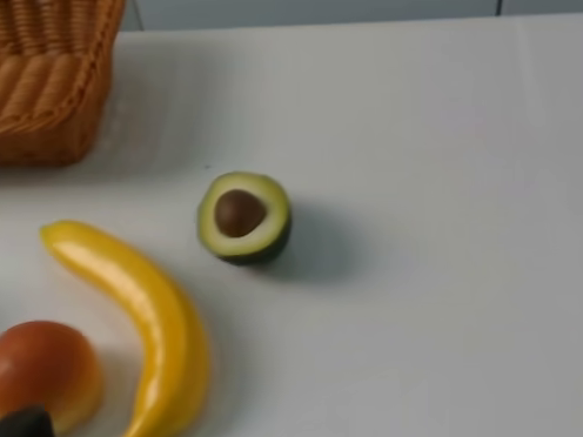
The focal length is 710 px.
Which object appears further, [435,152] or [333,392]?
[435,152]

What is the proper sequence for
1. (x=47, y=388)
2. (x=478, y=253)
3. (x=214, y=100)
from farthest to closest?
(x=214, y=100) > (x=478, y=253) > (x=47, y=388)

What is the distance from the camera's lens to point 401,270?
0.461 meters

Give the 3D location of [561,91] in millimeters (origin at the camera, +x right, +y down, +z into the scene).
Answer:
(212, -100, 565)

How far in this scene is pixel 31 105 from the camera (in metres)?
0.581

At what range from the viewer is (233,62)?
24.13 inches

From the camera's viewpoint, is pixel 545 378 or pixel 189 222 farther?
pixel 189 222

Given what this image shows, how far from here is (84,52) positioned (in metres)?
0.620

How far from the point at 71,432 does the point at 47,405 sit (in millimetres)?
35

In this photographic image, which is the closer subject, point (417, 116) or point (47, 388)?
point (47, 388)

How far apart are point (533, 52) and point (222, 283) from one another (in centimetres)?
33.1

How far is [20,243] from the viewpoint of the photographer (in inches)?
19.57

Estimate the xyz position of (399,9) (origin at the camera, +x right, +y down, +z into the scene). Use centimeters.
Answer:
(10.5, -20.4, 71.0)

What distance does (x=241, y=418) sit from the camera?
1.320ft

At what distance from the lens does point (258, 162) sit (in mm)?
534

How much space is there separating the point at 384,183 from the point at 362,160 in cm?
2.9

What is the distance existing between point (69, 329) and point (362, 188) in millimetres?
221

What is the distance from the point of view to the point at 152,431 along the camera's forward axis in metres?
0.380

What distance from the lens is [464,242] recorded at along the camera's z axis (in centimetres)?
47.3

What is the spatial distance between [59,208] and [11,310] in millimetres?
86

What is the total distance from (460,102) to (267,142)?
15.5 centimetres

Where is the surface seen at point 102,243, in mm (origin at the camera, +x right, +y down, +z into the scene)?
(-117, 16, 451)

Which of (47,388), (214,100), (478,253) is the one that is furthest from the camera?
(214,100)
